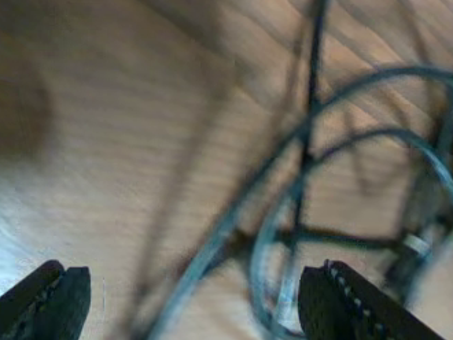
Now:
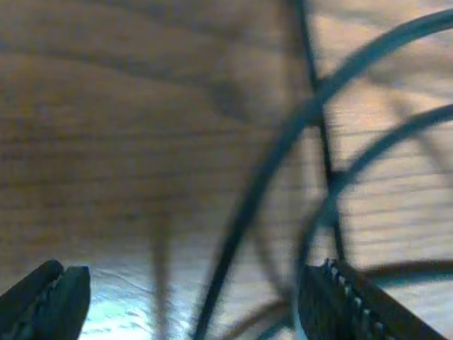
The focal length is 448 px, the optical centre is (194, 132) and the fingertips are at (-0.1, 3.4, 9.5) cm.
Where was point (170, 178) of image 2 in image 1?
[191, 126]
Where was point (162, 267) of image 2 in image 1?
[165, 193]
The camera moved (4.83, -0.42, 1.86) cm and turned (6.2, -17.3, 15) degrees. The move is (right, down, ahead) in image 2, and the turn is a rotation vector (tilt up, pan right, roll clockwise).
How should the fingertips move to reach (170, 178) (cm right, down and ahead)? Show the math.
Same point in image 1: (191, 126)
Lens distortion: small
With the camera's turn undone = (191, 126) rotated by (-6.2, 17.3, -15) degrees = (334, 158)
Disparity in x = 334 - 170 = 164 px
Pixels from centre = 334 - 194 = 140 px
Depth = (focal length * move right - pixels from centre * move ahead) / disparity = (448 * 4.83 - 140 * 1.86) / 164 = (2163.84 - 260.4) / 164 = 1903.44 / 164 = 11.6 cm
Right of the camera = (x - centre x) * depth / focal length = (170 - 194) * 11.6 / 448 = -0.6 cm
Down from the camera = (y - centre y) * depth / focal length = (178 - 132) * 11.6 / 448 = 1.2 cm
Offset = (right, down, depth) - fingertips = (-0.6, 1.2, 11.6) - (-0.1, 3.4, 9.5) = (-0.5, -2.2, 2.1) cm
If I closed now, would that point be between the fingertips? no
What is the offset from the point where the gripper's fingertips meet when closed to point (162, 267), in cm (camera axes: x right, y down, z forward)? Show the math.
Same point in image 1: (165, 193)
Lens distortion: small
With the camera's turn undone = (165, 193) rotated by (-6.2, 17.3, -15) degrees = (326, 233)
Disparity in x = 326 - 162 = 164 px
Pixels from centre = 326 - 194 = 132 px
Depth = (focal length * move right - pixels from centre * move ahead) / disparity = (448 * 4.83 - 132 * 1.86) / 164 = (2163.84 - 245.52) / 164 = 1918.32 / 164 = 11.7 cm
Right of the camera = (x - centre x) * depth / focal length = (162 - 194) * 11.7 / 448 = -0.8 cm
Down from the camera = (y - centre y) * depth / focal length = (267 - 132) * 11.7 / 448 = 3.5 cm
Offset = (right, down, depth) - fingertips = (-0.8, 3.5, 11.7) - (-0.1, 3.4, 9.5) = (-0.7, 0.1, 2.2) cm
If I closed now, would that point be between the fingertips? no
